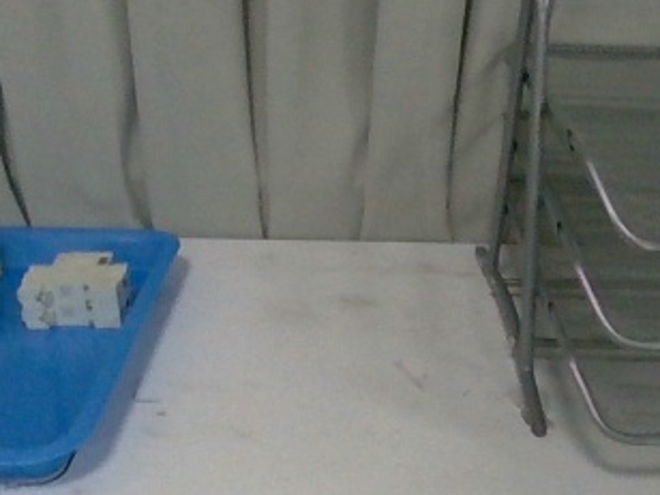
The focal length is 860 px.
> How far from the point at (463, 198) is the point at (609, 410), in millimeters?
roughly 247 mm
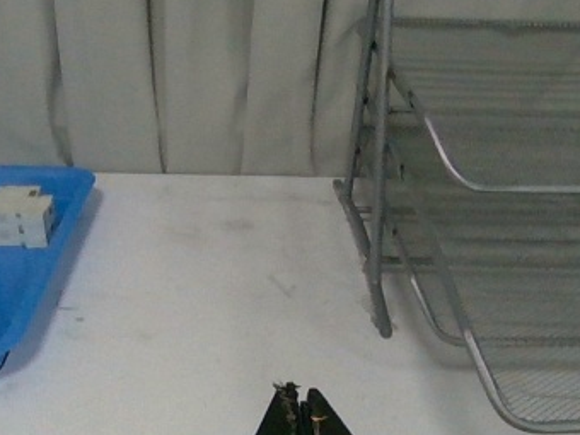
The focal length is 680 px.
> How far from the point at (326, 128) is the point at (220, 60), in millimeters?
roughly 134 mm
